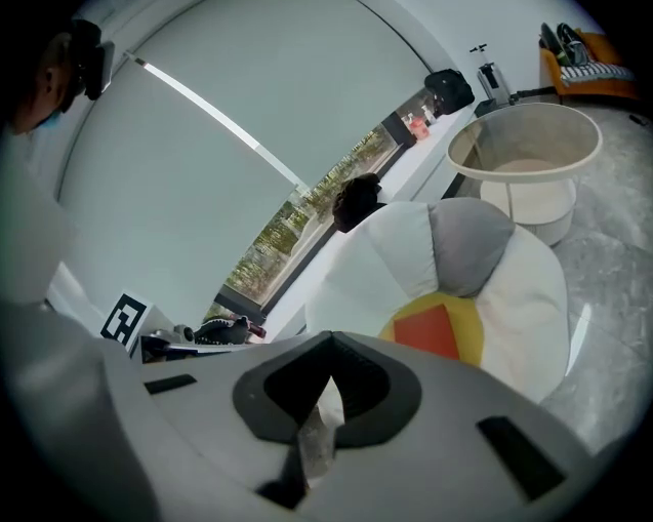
Tell me the distance from the viewpoint to the book @ (429, 333). Answer in cm. Answer in JSON.
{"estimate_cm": 36.1}
How far into the scene is the point at (388, 326), counting from the camera (cm)? Answer in JSON.
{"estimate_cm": 53.9}
how much further is the point at (376, 176) than the point at (466, 240) from the cam
Answer in cm. Answer in JSON.
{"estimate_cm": 38.1}
please estimate depth for the point at (383, 306)
Answer in cm. Answer in JSON.
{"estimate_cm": 57.3}
